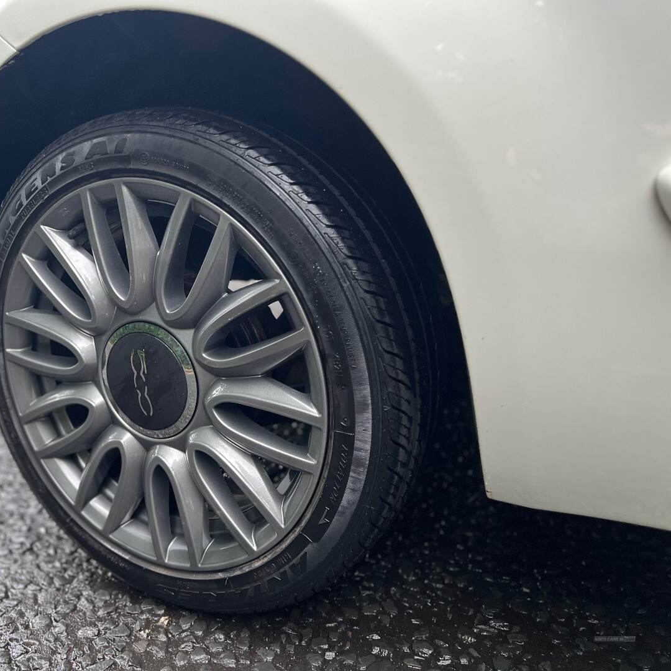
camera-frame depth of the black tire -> about 1.20 meters
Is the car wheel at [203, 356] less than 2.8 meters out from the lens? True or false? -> true
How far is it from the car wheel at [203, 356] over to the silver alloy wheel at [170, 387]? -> about 0.06 meters
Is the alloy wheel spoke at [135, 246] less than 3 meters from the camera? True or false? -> true
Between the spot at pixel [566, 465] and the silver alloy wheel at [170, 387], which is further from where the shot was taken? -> the silver alloy wheel at [170, 387]
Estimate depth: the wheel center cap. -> about 1.33 meters
